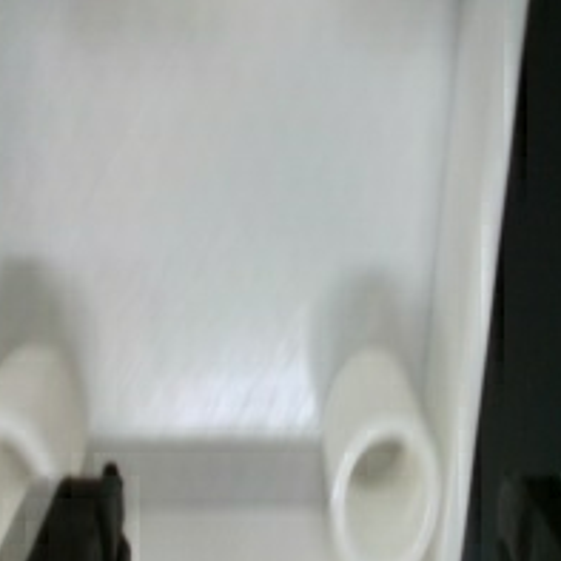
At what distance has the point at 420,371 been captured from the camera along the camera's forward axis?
0.169 metres

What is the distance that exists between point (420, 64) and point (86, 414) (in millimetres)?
135

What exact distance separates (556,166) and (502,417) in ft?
0.184

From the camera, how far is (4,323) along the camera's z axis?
0.154 meters

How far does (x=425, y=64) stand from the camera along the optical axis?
147mm

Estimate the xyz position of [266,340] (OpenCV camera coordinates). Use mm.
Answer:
(-5, 12, 163)

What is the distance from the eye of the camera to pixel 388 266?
16.0 cm

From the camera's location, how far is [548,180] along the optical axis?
6.27 inches

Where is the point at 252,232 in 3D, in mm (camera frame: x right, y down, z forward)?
(-10, -9, 155)

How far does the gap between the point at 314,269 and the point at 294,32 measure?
0.046 meters

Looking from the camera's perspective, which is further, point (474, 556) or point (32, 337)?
point (474, 556)

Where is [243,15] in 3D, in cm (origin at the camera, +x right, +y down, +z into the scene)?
(-1.2, -4.7, 14.1)

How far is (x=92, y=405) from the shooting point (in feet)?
0.536

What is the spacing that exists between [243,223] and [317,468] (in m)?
0.062

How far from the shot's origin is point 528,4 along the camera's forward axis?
147mm

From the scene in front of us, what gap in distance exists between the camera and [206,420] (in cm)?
16.8

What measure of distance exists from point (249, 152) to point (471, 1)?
77 mm

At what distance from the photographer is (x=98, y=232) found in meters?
0.152

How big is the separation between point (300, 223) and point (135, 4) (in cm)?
6.6

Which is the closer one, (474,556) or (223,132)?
(223,132)
